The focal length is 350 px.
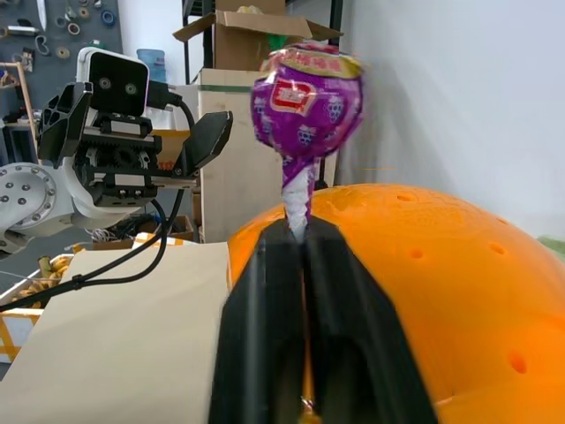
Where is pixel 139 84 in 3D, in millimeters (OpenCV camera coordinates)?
(-102, -93, 255)

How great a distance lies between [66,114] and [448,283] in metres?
0.223

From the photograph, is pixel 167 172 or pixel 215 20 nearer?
pixel 167 172

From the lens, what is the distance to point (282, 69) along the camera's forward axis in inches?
3.55

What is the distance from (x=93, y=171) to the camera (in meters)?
0.222

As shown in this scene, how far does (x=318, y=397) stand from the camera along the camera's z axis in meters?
0.068

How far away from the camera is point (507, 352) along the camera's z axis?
96 mm

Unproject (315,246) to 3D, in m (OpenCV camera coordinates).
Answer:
(0.008, 0.008, 0.078)

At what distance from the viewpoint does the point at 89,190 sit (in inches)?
9.54

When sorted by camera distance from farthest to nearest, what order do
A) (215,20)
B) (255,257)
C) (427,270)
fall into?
(215,20) > (427,270) > (255,257)

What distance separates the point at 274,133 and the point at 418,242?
0.211 ft

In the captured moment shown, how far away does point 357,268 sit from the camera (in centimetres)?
7.1

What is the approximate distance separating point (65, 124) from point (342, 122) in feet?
0.630

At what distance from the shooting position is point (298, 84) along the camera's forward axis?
87 mm

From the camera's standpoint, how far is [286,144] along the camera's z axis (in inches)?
3.51

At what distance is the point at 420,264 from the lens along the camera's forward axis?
111mm

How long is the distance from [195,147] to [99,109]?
7.0cm

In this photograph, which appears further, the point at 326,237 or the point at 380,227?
the point at 380,227

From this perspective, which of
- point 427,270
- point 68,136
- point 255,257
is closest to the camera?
point 255,257

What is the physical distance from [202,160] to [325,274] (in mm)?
190

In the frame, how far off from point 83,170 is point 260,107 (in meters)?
0.190

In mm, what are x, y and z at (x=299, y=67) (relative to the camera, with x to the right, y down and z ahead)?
(5, -37, 89)
